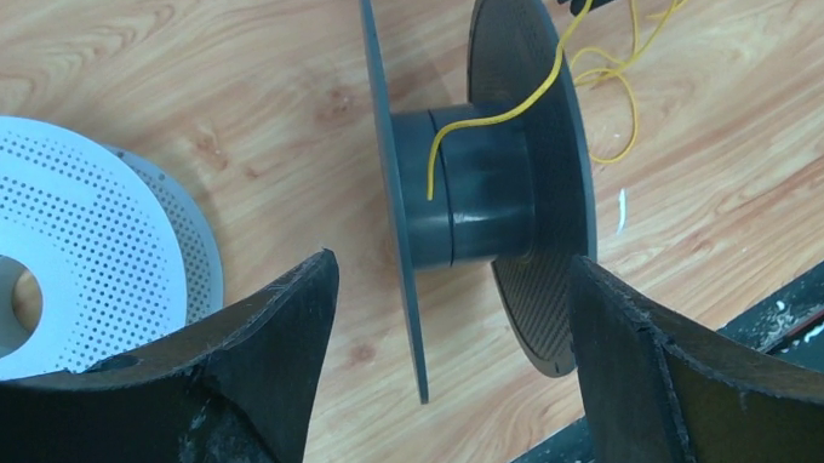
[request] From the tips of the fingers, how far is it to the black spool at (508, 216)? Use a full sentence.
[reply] The Euclidean distance from the gripper fingertips to the black spool at (508, 216) is 8.5 cm.
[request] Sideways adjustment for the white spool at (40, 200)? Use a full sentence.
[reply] For the fingers to line up with the white spool at (40, 200), the hand should shift 21.6 cm to the left.
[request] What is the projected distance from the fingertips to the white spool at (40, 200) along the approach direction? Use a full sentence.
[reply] The approach depth from the fingertips to the white spool at (40, 200) is about 9.0 cm.
